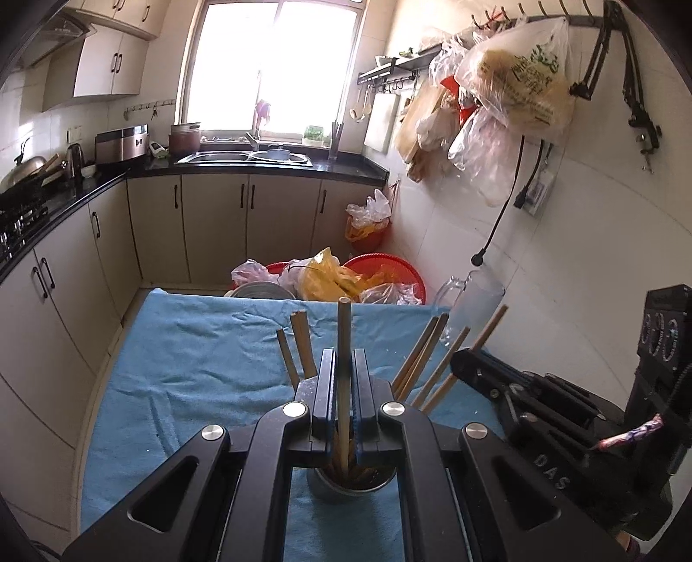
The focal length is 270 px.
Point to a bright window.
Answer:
(273, 65)

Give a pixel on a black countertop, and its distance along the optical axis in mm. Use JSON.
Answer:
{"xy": [277, 169], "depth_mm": 1183}

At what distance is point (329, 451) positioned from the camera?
68 millimetres

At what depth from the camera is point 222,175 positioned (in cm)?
113.4

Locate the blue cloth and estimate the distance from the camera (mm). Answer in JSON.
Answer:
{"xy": [182, 346], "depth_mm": 365}

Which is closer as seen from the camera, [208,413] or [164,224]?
[208,413]

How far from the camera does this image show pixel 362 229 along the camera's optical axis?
1212 millimetres

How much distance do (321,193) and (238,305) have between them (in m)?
0.982

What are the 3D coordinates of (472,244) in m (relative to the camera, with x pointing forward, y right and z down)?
(0.721, 0.381, -0.128)

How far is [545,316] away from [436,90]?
0.797m

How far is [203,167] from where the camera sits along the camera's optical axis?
1.083m

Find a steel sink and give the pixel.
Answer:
(242, 158)

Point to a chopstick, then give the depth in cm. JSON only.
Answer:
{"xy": [344, 346], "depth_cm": 12.7}

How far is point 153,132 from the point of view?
1.241m

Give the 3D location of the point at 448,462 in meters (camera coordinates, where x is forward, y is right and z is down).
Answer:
(0.064, 0.032, 0.053)

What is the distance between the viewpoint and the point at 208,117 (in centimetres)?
140.6

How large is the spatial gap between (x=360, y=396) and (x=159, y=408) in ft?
1.109

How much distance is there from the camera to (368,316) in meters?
0.526

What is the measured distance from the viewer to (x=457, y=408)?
377 mm

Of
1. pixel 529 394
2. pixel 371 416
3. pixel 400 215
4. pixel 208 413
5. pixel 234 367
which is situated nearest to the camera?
pixel 371 416

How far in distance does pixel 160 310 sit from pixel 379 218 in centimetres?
98.8

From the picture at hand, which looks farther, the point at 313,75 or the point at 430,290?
the point at 313,75
